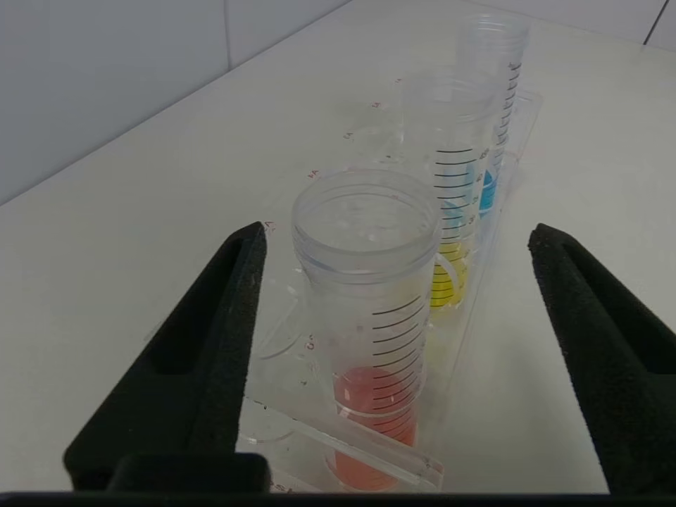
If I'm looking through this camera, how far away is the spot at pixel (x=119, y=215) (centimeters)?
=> Roughly 26.9 cm.
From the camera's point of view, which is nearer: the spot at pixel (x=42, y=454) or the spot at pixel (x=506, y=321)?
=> The spot at pixel (x=42, y=454).
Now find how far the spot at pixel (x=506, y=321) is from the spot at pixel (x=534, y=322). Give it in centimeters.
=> Roughly 1.5 cm.
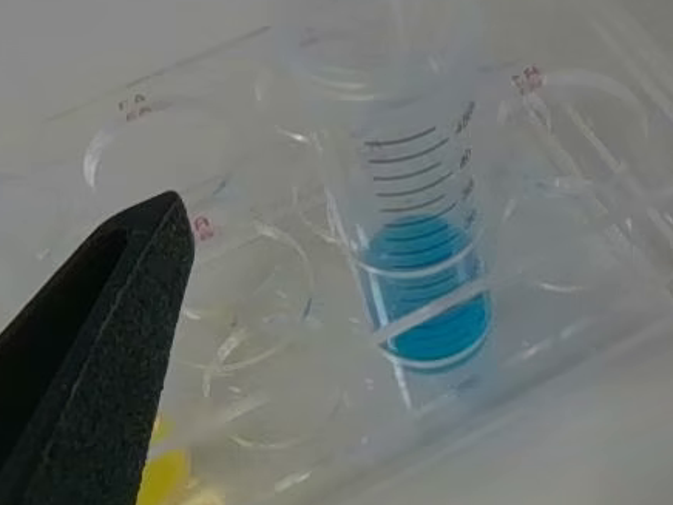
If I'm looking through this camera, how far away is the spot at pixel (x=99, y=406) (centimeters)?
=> Roughly 9.5 cm.
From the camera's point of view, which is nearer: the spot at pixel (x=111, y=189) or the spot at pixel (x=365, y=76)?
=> The spot at pixel (x=365, y=76).
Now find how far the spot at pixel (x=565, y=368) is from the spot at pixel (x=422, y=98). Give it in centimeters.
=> Roughly 11.5 cm.
